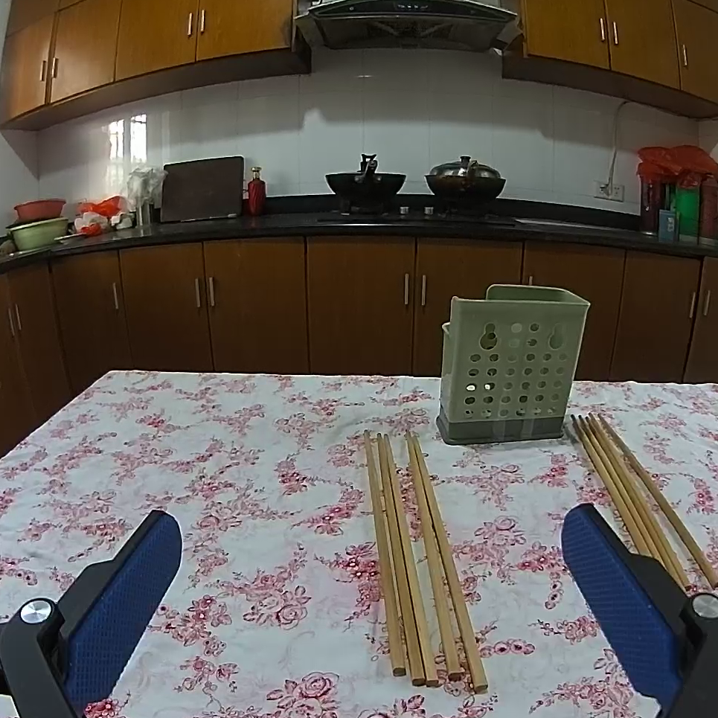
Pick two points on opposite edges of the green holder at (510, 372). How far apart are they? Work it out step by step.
Actual size ~ 15.8 cm
Opposite edges: (507, 442), (518, 285)
Apparent size = sqrt((518 - 507)**2 + (442 - 285)**2) = 157 px
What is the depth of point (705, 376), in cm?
164.4
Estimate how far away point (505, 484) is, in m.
0.373
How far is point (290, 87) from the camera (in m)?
1.807
